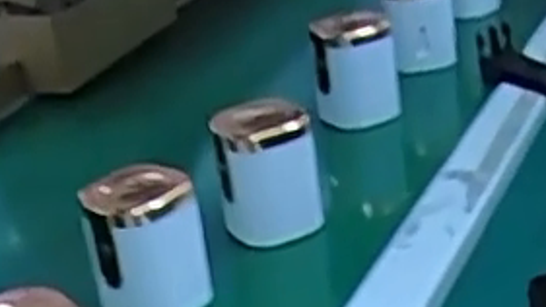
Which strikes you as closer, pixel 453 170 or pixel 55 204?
pixel 453 170

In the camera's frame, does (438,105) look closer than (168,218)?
No

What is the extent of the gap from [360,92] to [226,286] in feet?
0.67

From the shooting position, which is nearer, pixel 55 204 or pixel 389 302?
pixel 389 302

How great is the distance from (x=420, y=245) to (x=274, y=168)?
9.5cm

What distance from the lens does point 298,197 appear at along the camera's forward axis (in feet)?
2.18

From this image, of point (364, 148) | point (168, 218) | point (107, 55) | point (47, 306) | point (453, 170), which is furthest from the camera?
point (107, 55)

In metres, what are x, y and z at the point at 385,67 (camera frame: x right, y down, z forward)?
(0.083, -0.064, 0.837)

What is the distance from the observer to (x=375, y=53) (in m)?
0.82

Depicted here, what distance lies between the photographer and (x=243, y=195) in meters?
0.66

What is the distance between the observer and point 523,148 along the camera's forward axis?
744 mm

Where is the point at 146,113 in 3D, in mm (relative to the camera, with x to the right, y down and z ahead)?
(-112, -35, 1004)

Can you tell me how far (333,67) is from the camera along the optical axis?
2.683ft

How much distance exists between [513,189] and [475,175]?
26mm

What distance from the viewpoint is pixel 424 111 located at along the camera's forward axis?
35.15 inches

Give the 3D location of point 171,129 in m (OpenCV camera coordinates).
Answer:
(-0.094, -0.023, 1.050)

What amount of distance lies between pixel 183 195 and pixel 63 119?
14.48 inches

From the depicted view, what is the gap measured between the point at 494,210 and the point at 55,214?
1.328ft

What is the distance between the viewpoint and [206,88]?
1.09m

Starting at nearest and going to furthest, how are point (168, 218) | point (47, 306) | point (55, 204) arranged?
point (47, 306) → point (168, 218) → point (55, 204)

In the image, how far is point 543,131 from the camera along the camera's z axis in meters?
0.77

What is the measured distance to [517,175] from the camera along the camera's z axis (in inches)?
28.13

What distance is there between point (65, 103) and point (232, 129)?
31.9 centimetres
